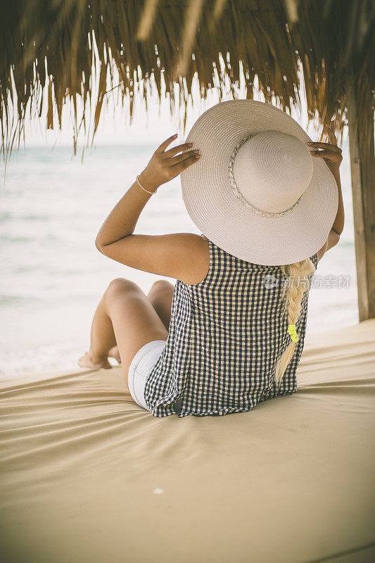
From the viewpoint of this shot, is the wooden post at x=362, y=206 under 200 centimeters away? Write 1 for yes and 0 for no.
0
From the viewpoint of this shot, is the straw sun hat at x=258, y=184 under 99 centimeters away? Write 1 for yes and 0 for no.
0
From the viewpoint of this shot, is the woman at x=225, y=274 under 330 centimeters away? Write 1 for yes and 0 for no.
1
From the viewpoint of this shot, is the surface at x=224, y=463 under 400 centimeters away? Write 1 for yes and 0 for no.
1
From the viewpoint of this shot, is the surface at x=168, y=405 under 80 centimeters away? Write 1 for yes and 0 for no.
0
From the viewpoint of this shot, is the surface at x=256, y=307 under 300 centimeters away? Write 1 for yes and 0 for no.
1
